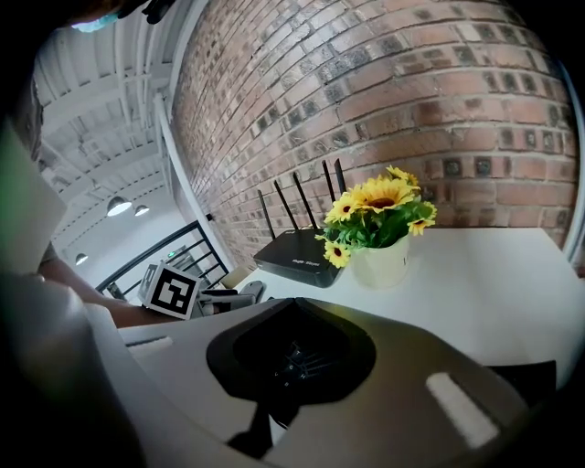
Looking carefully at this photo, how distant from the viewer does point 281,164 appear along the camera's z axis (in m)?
0.49

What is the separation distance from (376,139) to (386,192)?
19.3 cm

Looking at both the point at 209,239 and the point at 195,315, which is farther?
the point at 209,239

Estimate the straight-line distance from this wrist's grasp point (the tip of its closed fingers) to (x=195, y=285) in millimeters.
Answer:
152

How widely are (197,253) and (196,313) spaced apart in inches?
66.29

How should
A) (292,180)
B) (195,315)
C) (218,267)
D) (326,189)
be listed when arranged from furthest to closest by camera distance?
(218,267)
(292,180)
(326,189)
(195,315)

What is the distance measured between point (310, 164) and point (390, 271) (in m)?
0.38

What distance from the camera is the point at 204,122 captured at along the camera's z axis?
67.0cm

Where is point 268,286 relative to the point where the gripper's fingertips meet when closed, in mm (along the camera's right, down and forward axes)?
(-61, 86, 219)

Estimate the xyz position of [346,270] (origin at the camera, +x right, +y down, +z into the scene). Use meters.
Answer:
(0.109, 0.084, 0.278)

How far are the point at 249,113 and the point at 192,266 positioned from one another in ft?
5.40

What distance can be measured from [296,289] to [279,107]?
0.55m

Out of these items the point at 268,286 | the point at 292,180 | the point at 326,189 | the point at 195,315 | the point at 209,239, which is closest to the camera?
the point at 195,315

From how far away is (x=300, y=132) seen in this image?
380 millimetres

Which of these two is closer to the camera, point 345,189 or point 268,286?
point 345,189

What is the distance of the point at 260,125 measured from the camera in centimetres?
44.9

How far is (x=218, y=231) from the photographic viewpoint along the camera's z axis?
1617mm

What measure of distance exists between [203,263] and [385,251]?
6.195 feet

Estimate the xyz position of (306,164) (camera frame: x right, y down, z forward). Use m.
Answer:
(0.036, -0.219, 0.428)

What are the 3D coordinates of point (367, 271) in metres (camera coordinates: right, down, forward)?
(0.124, 0.069, 0.216)

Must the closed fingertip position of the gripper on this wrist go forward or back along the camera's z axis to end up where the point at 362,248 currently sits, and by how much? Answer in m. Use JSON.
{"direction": "forward", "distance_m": 0.102}

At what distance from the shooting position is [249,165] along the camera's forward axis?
61.1 cm

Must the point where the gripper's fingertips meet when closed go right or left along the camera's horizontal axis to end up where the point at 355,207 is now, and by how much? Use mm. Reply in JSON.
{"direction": "right", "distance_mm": 84}

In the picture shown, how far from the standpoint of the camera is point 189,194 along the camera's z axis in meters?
1.15

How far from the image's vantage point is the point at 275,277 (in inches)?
13.73

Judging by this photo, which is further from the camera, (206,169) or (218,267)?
(218,267)

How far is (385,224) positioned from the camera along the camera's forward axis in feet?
0.63
